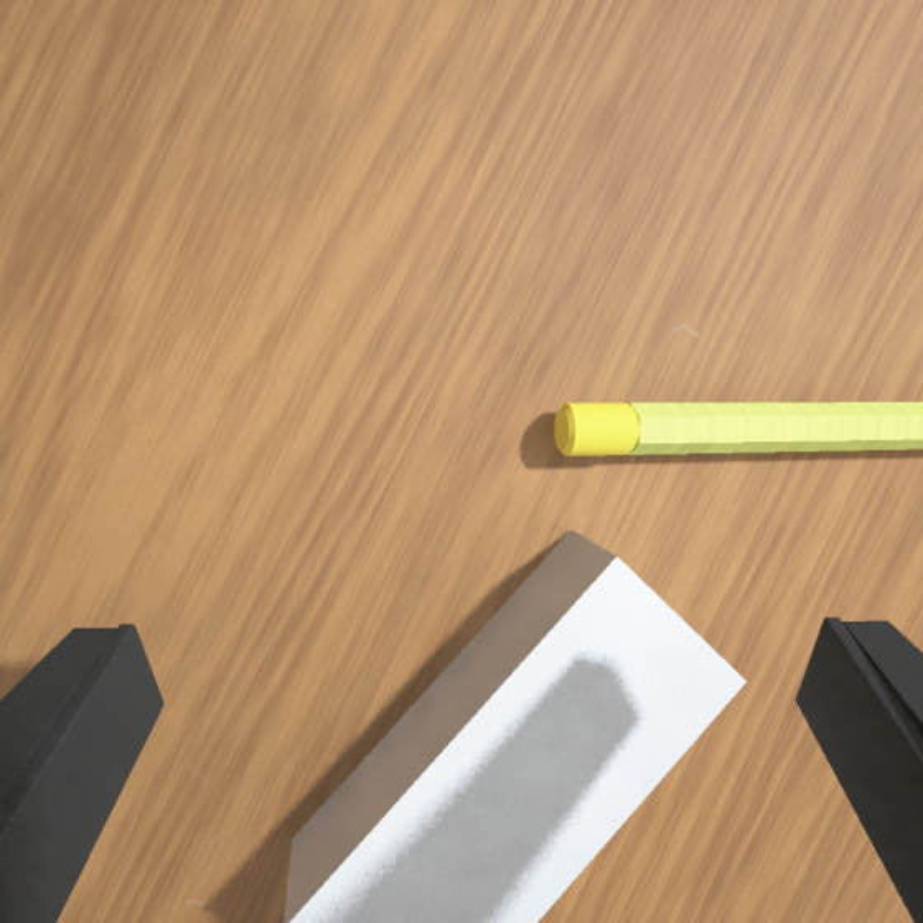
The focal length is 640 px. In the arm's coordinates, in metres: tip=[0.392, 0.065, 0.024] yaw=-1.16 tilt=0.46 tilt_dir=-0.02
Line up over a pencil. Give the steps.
Pencil: at (737, 427)
Where the gripper would land: (434, 580)
Error right in the picture ≈ 0.059 m
Error up in the picture ≈ 0.030 m
Picture right, in the arm's axes = (cos(yaw), sin(yaw)) = (cos(-1.16), sin(-1.16)) = (0.399, -0.917)
Picture up, in the arm's axes = (-sin(yaw), cos(yaw)) = (0.917, 0.399)
Move = error right × picture right + error up × picture up = 0.059 × (0.399, -0.917) + 0.030 × (0.917, 0.399) = (0.051, -0.042) m
Target = tip + move = (0.392, 0.065) + (0.051, -0.042) = (0.443, 0.023) m
Distance to move = √(0.051² + (-0.042)²) = 0.066 m
Lined up before moving (within 0.02 m)? 0.066 ≥ 0.02, so no
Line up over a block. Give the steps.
Block: at (515, 755)
Where the gripper would land: (434, 580)
Error right in the picture ≈ 0.010 m
Error up in the picture ≈ -0.025 m
Picture right, in the arm's axes = (cos(yaw), sin(yaw)) = (cos(-1.16), sin(-1.16)) = (0.399, -0.917)
Picture up, in the arm's axes = (-sin(yaw), cos(yaw)) = (0.917, 0.399)
Move = error right × picture right + error up × picture up = 0.010 × (0.399, -0.917) + (-0.025) × (0.917, 0.399) = (-0.019, -0.019) m
Target = tip + move = (0.392, 0.065) + (-0.019, -0.019) = (0.373, 0.046) m
Distance to move = √((-0.019)² + (-0.019)²) = 0.027 m
Lined up before moving (within 0.02 m)? 0.027 ≥ 0.02, so no
